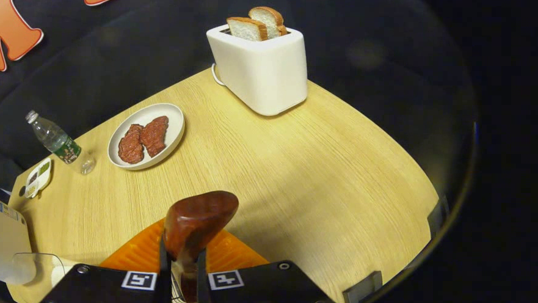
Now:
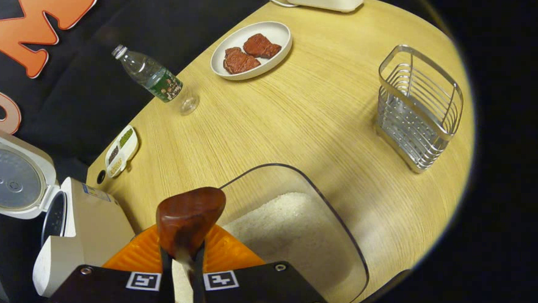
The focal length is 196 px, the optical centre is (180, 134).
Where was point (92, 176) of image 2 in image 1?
[17, 187]
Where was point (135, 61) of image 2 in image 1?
[41, 128]
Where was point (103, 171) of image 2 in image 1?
[24, 187]
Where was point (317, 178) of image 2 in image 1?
hidden
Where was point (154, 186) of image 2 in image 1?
[49, 220]
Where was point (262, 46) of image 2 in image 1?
[154, 137]
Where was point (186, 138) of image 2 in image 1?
[74, 195]
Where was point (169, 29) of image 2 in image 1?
[100, 79]
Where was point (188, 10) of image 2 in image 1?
[123, 63]
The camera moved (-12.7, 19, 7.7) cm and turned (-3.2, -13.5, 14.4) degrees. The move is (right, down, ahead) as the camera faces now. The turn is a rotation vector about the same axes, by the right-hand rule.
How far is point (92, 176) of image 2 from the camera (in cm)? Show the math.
In image 1: (17, 187)
Lens distortion: too large to triangulate
Depth by eye ≈ 69.6 cm
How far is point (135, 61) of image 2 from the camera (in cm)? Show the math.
In image 1: (41, 128)
Lens distortion: too large to triangulate
Depth by eye ≈ 34.1 cm
